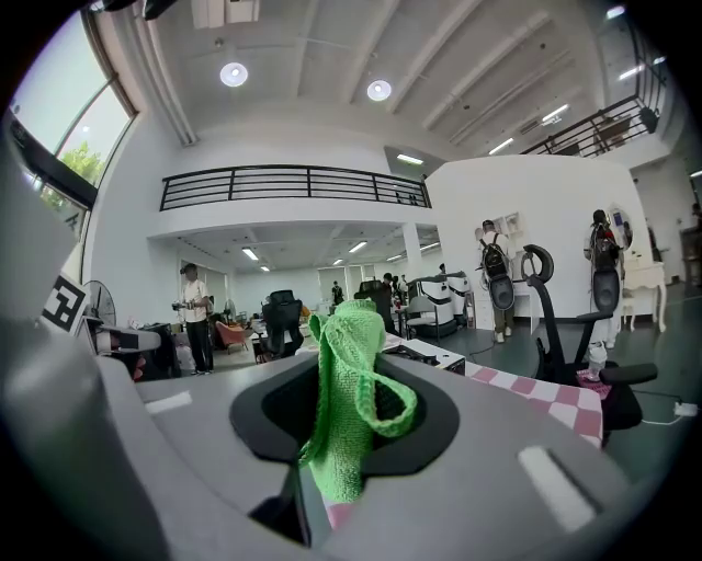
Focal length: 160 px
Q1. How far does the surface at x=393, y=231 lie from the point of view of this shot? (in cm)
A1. 475.5 cm

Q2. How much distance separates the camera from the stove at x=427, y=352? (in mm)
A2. 516 mm

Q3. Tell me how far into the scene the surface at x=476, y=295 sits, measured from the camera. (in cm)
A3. 253.1 cm

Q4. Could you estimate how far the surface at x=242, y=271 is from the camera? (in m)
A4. 6.351 m

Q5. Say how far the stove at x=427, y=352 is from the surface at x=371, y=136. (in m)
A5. 5.182 m

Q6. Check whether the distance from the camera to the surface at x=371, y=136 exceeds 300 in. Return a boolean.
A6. false

